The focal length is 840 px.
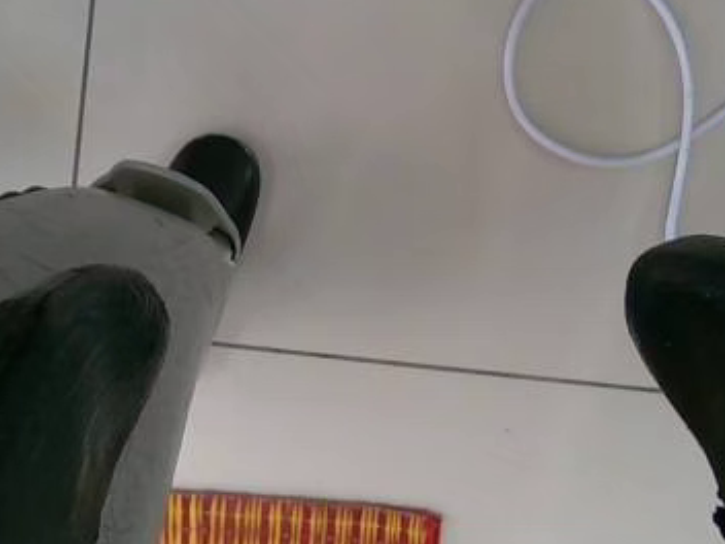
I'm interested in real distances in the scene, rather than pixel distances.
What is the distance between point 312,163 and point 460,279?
0.460 ft

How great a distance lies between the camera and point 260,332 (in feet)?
2.031

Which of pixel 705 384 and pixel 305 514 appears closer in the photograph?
pixel 705 384

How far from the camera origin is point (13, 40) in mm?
565

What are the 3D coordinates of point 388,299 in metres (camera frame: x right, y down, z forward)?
(0.018, 0.020, 0.622)

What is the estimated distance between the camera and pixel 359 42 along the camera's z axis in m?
0.591

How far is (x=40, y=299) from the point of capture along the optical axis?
8.4 cm

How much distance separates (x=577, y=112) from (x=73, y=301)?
576mm

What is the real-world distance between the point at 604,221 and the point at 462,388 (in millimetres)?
167

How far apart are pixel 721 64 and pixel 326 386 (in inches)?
15.17

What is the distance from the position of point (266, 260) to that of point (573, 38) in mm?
281

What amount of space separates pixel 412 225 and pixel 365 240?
0.037m

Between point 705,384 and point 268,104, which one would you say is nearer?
point 705,384

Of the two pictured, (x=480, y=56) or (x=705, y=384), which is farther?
(x=480, y=56)

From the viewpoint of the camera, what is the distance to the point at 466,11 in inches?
23.48

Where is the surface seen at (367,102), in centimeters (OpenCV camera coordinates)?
(0.3, -12.5, 59.8)

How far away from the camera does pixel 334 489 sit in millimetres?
647

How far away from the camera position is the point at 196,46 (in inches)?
22.74

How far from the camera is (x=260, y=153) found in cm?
60.1

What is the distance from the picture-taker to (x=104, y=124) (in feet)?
1.923

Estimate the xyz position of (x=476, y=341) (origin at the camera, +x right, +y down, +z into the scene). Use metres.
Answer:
(0.084, 0.050, 0.630)
